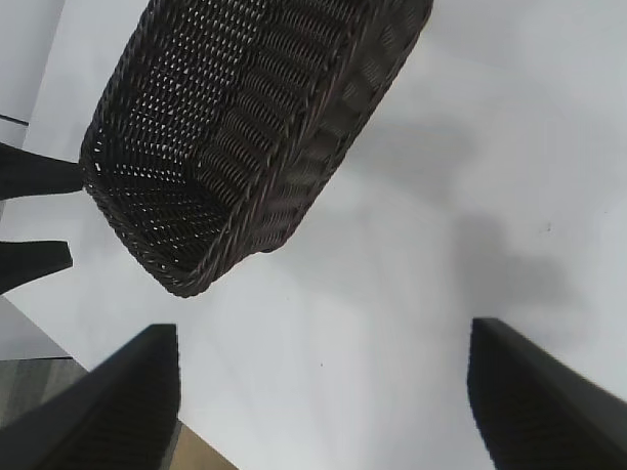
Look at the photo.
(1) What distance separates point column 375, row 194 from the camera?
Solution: 15.0 in
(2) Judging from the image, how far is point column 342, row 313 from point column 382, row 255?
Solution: 2.0 in
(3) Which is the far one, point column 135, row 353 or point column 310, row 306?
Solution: point column 310, row 306
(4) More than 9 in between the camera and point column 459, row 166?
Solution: yes
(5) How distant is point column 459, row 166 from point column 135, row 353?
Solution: 11.3 in
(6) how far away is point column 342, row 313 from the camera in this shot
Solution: 14.9 in
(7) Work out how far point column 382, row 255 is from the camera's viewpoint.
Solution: 14.5 in
